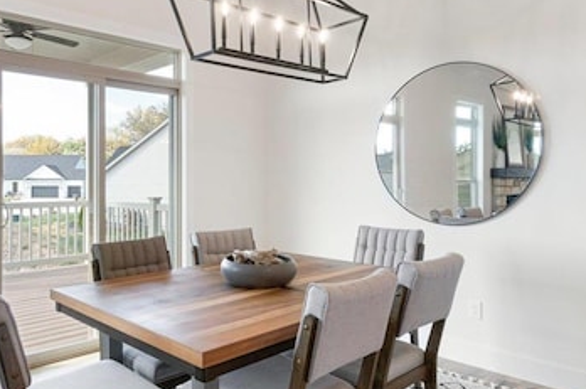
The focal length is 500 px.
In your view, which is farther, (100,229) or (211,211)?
(211,211)

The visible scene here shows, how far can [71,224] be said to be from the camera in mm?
3354

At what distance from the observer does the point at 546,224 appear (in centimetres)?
323

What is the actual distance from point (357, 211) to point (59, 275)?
2298mm

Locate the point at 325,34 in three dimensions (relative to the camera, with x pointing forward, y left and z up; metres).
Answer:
(2.44, -0.15, 0.78)

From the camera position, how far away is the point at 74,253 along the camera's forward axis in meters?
3.39

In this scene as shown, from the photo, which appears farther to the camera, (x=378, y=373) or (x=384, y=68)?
(x=384, y=68)

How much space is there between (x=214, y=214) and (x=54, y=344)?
63.6 inches

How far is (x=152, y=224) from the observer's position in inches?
153

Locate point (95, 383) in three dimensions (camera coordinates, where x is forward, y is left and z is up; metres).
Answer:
(1.66, 0.69, -0.65)

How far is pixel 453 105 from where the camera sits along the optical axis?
3.53 m

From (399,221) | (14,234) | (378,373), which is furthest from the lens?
(399,221)

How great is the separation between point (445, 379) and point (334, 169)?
1.74 m

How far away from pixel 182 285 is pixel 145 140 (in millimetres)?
1946

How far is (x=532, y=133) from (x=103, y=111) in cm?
284

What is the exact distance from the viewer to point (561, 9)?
10.3 ft

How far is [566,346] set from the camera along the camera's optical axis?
10.4ft

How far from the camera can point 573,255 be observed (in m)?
3.14

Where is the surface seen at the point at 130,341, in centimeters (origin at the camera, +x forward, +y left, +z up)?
(164, 56, -50)

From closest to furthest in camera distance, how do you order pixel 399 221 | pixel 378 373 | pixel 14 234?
1. pixel 378 373
2. pixel 14 234
3. pixel 399 221

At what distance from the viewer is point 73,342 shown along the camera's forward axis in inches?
130

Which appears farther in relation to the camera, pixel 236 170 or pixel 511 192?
pixel 236 170

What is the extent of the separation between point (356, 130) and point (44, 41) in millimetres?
2402
